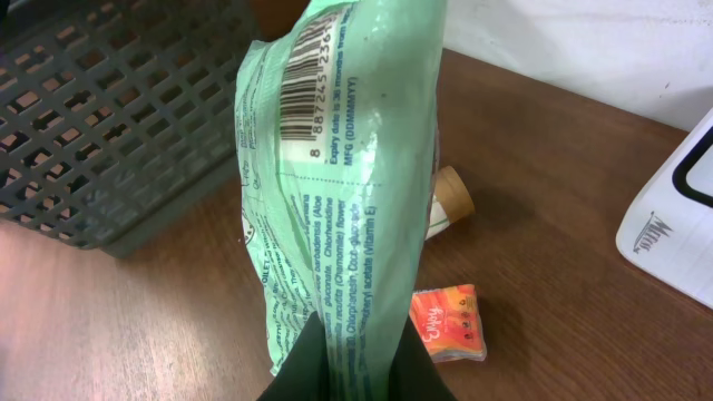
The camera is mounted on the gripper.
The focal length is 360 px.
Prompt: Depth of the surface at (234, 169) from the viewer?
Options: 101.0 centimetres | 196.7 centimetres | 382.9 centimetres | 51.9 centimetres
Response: 51.9 centimetres

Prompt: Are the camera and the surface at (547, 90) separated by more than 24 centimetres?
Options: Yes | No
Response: Yes

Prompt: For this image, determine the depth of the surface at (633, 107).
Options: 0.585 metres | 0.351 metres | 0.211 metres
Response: 0.351 metres

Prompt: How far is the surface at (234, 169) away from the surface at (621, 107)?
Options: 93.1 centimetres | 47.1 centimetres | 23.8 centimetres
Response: 47.1 centimetres

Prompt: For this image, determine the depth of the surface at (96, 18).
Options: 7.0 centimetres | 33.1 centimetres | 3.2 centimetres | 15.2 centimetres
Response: 33.1 centimetres

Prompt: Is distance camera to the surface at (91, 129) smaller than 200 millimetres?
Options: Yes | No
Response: No

